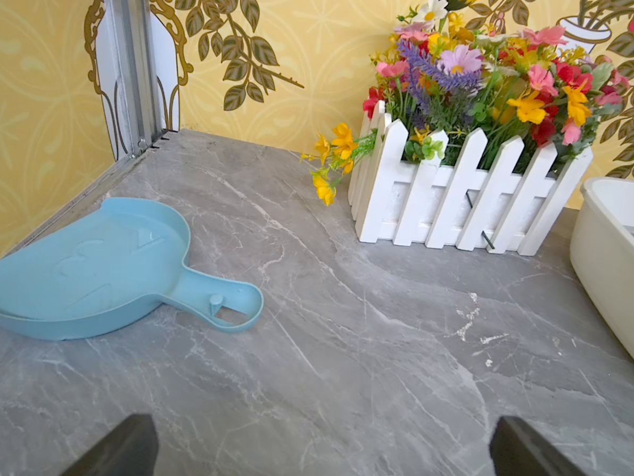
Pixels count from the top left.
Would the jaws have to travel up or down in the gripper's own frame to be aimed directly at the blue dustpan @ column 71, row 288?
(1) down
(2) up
1
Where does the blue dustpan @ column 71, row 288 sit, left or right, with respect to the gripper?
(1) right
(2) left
2
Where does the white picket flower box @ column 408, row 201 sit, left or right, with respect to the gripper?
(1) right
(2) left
1
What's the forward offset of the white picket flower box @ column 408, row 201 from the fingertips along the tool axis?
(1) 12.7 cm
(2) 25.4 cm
2
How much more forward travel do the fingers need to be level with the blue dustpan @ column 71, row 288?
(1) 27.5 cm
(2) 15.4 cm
2
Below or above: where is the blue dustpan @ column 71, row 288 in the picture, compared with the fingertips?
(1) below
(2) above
2
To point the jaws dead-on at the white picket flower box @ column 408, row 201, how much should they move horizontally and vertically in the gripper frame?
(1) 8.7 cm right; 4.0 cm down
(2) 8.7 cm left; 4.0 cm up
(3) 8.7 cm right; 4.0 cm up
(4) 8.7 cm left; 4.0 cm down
1
